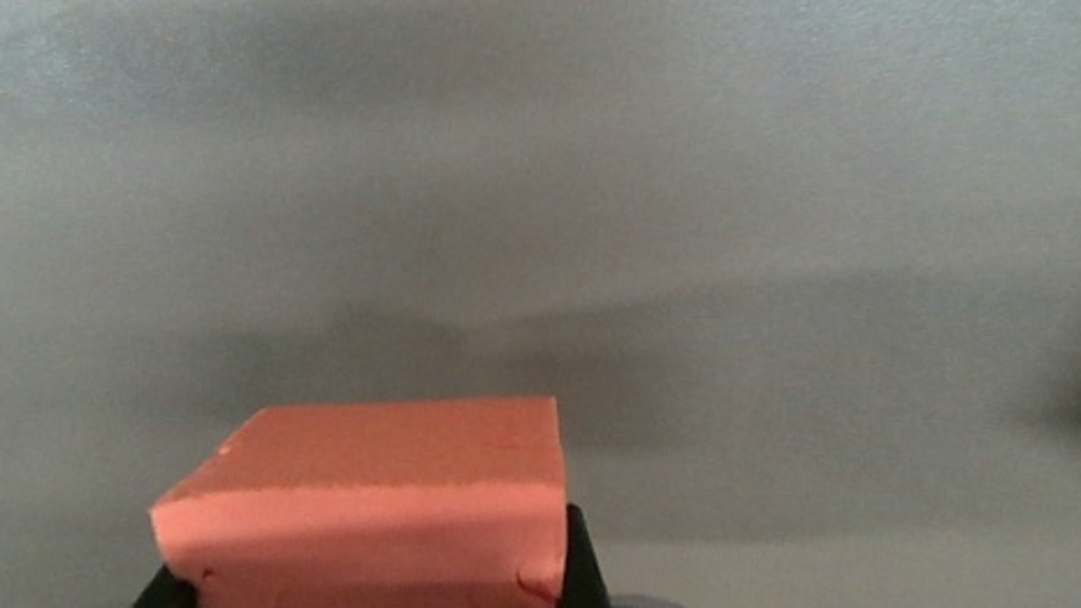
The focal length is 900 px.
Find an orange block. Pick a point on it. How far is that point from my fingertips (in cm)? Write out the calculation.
Where the fingertips would meet: at (389, 544), depth ~ 16.4 cm
Orange block: at (374, 548), depth ~ 12.8 cm
Ahead = object depth - fingertip depth = 12.8 - 16.4 = -3.6 cm
Right of the fingertips ~ 0.0 cm
Down from the fingertips ~ -1.2 cm
Distance = sqrt(ahead**2 + right**2 + down**2) = sqrt((-3.6)**2 + 0.0**2 + (-1.2)**2) = 3.8 cm
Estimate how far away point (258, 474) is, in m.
0.14
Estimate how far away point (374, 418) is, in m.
0.17
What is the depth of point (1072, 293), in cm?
20.0
